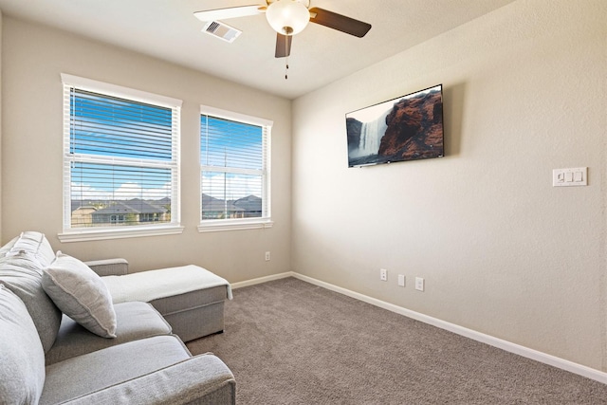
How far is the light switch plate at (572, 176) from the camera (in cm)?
194.3
